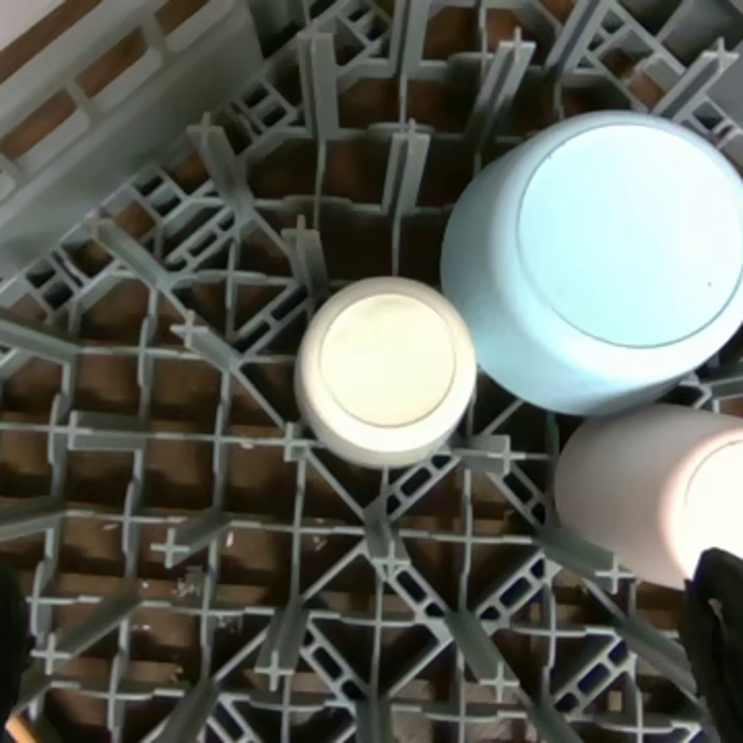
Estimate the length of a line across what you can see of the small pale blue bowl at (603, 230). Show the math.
Real size ≈ 9.8 cm
Edge pixels: (531, 141), (675, 380)
Size in the image = √((675 - 531)² + (380 - 141)²) = 279 px
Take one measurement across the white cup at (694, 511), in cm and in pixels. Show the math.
Real size ≈ 6.0 cm
Edge pixels: (680, 586), (713, 414)
Size in the image = √((713 - 680)² + (586 - 414)²) = 175 px
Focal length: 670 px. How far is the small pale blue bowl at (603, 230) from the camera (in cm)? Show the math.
Depth = focal length × real size / size in the image = 670 × 9.8 / 279 = 23.5 cm
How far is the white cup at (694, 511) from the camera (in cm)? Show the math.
Depth = focal length × real size / size in the image = 670 × 6.0 / 175 = 23.0 cm
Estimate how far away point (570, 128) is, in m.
0.23
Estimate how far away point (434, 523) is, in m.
0.31
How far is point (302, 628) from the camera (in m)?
0.28
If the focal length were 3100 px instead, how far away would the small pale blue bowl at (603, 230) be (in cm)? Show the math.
Depth = focal length × real size / size in the image = 3100 × 9.8 / 279 = 108.9 cm
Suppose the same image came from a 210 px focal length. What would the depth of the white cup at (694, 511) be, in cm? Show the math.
Depth = focal length × real size / size in the image = 210 × 6.0 / 175 = 7.2 cm
